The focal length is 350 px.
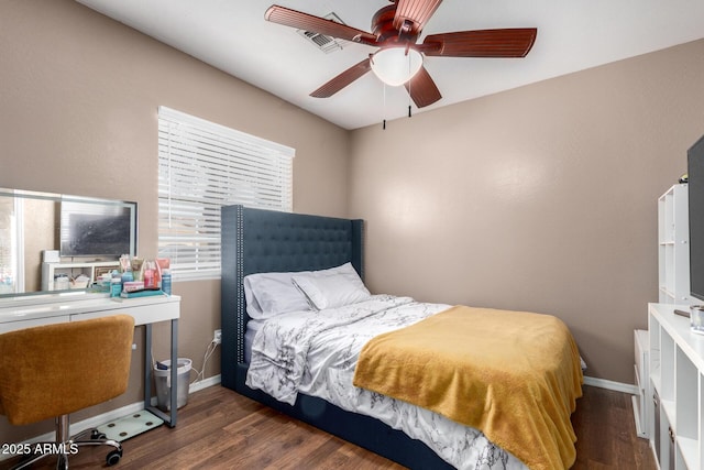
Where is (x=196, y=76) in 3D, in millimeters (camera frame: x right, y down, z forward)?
(-1266, -1288, 2861)

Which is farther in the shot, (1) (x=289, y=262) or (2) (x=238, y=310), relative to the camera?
(1) (x=289, y=262)

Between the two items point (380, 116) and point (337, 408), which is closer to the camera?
point (337, 408)

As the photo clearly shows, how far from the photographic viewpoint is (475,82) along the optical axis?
319 cm

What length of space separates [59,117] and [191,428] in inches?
83.0

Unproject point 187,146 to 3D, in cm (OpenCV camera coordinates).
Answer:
(-132, -71, 282)

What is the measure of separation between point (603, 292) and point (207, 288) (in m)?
3.27

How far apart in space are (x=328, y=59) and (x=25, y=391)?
275cm

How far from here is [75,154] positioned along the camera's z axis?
2207mm

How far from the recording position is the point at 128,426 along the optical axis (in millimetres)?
2258

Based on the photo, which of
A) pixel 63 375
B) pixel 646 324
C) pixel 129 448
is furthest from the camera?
pixel 646 324

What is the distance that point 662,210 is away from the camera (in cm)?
253

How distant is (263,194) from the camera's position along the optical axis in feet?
11.4

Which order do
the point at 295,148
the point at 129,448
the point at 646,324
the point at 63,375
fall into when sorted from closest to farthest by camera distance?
the point at 63,375 → the point at 129,448 → the point at 646,324 → the point at 295,148

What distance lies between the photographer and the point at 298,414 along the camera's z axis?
238 centimetres

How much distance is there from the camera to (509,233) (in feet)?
10.9

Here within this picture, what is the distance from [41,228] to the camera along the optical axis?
2053 millimetres

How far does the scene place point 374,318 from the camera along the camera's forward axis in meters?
2.79

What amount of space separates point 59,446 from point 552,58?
4.04 metres

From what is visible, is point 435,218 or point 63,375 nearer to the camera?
point 63,375

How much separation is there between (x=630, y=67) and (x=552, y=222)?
4.40 ft

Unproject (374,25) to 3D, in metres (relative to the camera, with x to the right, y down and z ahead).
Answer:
(0.12, -1.09, 1.83)

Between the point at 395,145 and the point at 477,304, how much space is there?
6.50ft
